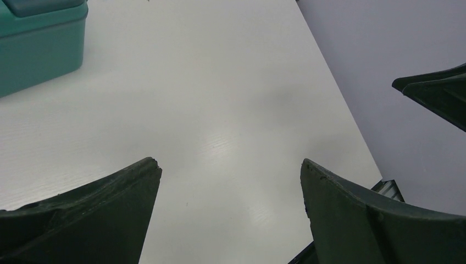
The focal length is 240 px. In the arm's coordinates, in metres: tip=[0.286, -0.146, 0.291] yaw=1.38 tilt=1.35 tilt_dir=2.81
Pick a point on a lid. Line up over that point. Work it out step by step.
Lid: at (21, 12)
Where the gripper would land: (140, 208)
Gap right in the picture ≈ -0.170 m
Gap up in the picture ≈ 0.163 m
Picture right, in the arm's axes = (cos(yaw), sin(yaw)) = (cos(1.38), sin(1.38)) = (0.190, 0.982)
Picture up, in the arm's axes = (-sin(yaw), cos(yaw)) = (-0.982, 0.190)
Move = gap right · picture right + gap up · picture up = -0.170 · (0.190, 0.982) + 0.163 · (-0.982, 0.190) = (-0.192, -0.136) m
Target = tip + move = (0.286, -0.146) + (-0.192, -0.136) = (0.094, -0.282) m
Length of the move = √((-0.192)² + (-0.136)²) = 0.235 m
Already lined up (within 0.02 m)? 0.235 ≥ 0.02, so no
